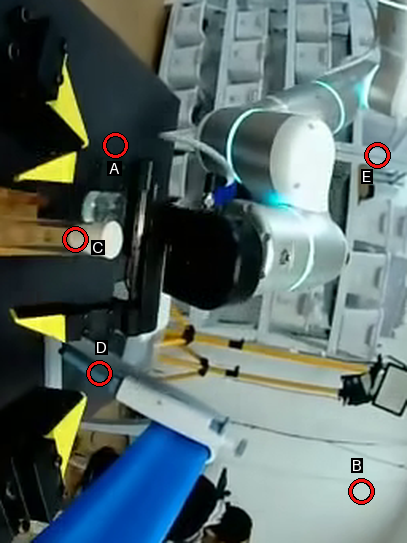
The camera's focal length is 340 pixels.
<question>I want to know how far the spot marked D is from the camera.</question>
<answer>about 34.9 cm</answer>
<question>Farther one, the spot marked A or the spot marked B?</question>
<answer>the spot marked B</answer>
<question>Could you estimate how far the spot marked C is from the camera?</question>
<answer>about 18.2 cm</answer>
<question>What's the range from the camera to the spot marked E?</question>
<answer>about 162.7 cm</answer>
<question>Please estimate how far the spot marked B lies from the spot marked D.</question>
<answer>about 305.3 cm</answer>
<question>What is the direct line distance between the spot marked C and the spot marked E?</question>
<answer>about 189.7 cm</answer>
